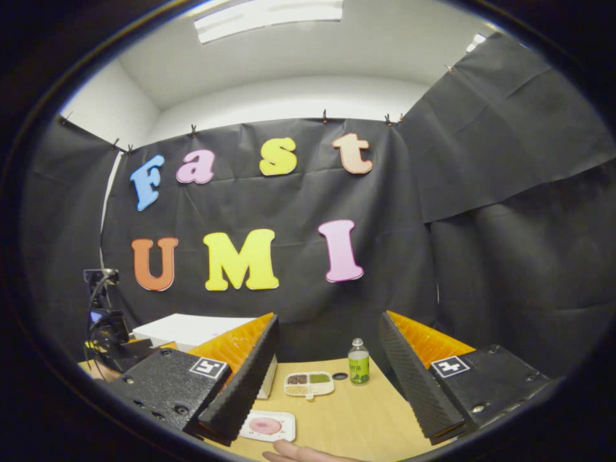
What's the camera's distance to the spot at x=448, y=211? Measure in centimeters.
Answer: 72 centimeters
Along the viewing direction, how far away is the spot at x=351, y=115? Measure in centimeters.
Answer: 116 centimeters
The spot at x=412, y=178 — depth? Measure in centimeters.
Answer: 95 centimeters
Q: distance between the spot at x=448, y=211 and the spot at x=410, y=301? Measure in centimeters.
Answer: 50 centimeters
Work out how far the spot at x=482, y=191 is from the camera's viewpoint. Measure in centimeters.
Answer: 53 centimeters
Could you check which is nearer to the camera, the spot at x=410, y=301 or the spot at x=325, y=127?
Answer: the spot at x=410, y=301
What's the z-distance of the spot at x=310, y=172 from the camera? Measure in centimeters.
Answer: 103 centimeters
